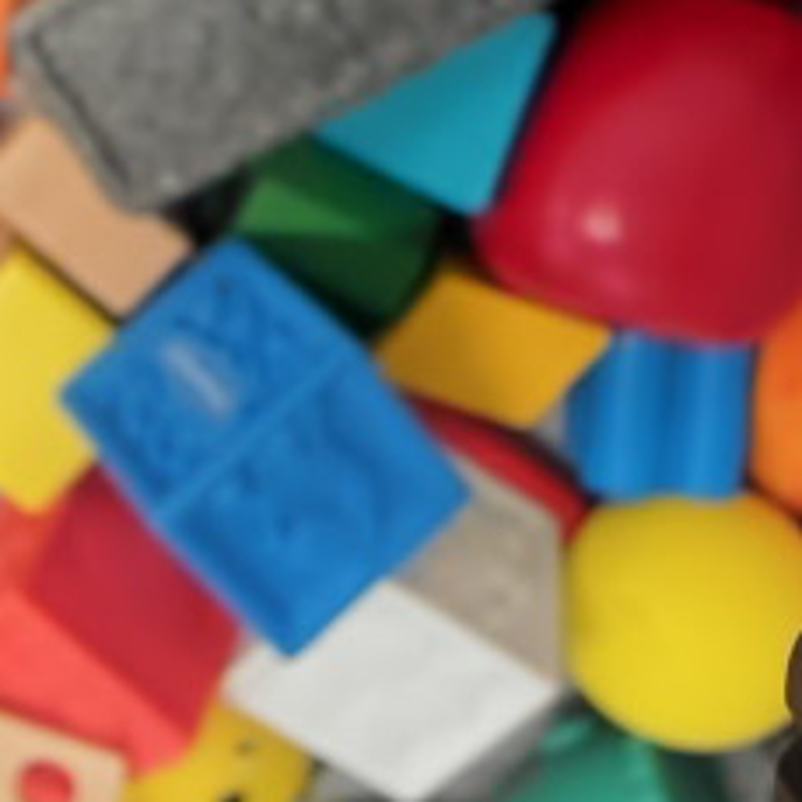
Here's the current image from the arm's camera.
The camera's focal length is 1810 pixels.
[request] In image coordinates, must the red block at pixel (57, 618) move up or down to reach the blue block at pixel (253, 432)?
[1] down
[2] up
[reply] 2
[request] Quick one: the blue block at pixel (253, 432) narrower than 3 inches?
[1] No
[2] Yes
[reply] 2
[request] The blue block at pixel (253, 432) doesn't move. Which way, right or left, does the red block at pixel (57, 618) need to travel in the image to reach it?
[1] right
[2] left
[reply] 1
[request] Judging by the photo, is the yellow ball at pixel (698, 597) more to the left or more to the right than the blue block at pixel (253, 432)?
[1] right
[2] left
[reply] 1
[request] The blue block at pixel (253, 432) is the goal: which vertical direction on screen gets the yellow ball there?
[1] up
[2] down
[reply] 1
